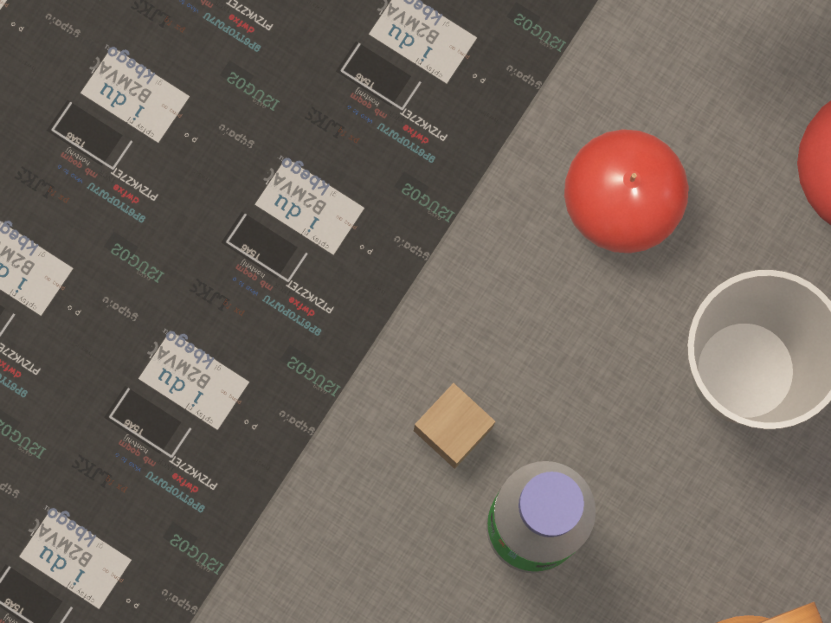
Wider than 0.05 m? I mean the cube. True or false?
False.
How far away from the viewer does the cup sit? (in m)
Close to 1.44 m.
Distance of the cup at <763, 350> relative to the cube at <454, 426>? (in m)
Around 0.17 m.
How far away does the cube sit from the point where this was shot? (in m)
Roughly 1.40 m.
